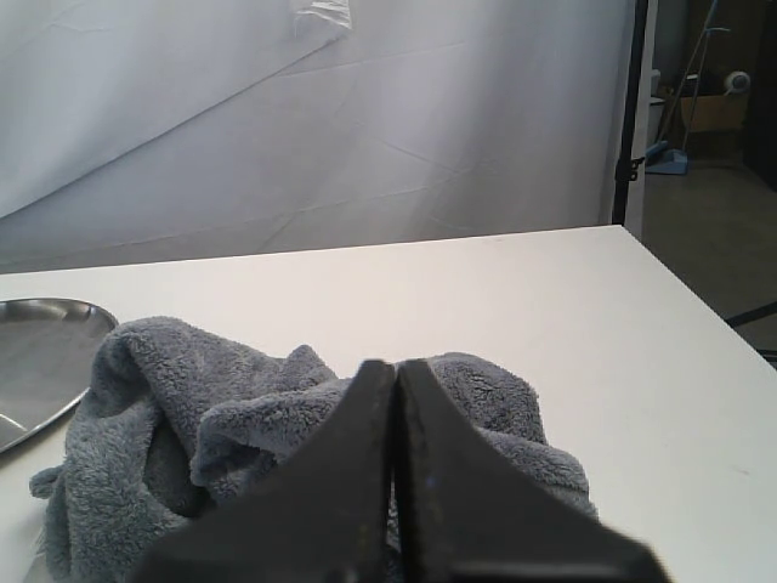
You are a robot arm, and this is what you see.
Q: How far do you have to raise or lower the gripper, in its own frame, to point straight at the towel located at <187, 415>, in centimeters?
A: 6.3 cm down
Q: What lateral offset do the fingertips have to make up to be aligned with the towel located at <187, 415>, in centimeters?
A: 7.8 cm left
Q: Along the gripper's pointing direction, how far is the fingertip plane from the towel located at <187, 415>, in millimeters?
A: about 100 mm
